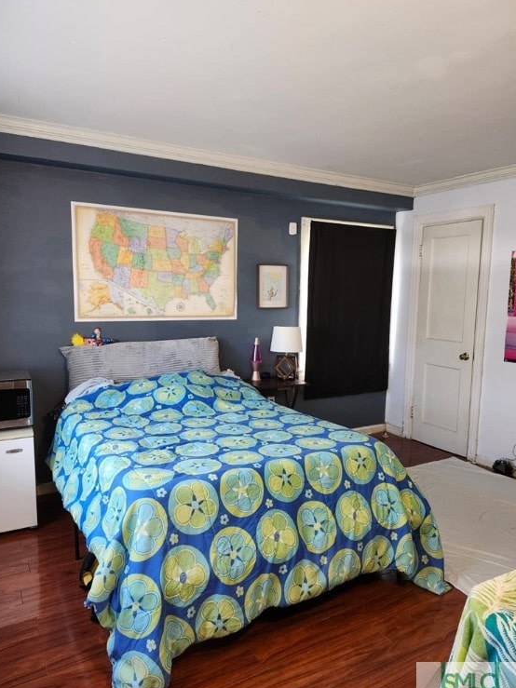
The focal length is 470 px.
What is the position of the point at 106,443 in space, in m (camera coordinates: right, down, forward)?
(-0.76, 0.50, 2.38)

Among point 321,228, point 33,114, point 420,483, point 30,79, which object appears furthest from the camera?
point 321,228

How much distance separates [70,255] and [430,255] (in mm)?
3308

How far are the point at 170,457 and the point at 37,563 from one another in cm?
115

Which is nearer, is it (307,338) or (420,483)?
(420,483)

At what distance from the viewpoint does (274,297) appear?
437cm

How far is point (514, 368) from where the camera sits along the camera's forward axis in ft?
13.0

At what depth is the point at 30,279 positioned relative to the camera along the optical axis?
335 centimetres

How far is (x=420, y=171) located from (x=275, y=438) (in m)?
2.87

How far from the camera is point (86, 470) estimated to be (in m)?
2.34

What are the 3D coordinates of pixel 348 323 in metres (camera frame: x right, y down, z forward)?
(0.91, -0.21, 4.79)

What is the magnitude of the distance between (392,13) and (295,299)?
2819 millimetres

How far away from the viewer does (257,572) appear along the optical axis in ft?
6.51

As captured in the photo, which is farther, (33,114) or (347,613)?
(33,114)

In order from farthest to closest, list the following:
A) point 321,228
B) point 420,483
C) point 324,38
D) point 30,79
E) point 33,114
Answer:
point 321,228, point 420,483, point 33,114, point 30,79, point 324,38

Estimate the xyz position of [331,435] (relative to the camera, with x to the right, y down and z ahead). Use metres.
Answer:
(0.39, 0.49, 2.56)

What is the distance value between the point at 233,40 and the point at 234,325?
2447 mm

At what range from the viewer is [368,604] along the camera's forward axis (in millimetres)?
2312

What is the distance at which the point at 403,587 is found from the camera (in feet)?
8.03

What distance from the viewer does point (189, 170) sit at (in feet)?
11.9

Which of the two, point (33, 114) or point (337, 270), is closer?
point (33, 114)

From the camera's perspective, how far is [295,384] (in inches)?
161

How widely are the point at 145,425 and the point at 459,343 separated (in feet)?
10.1
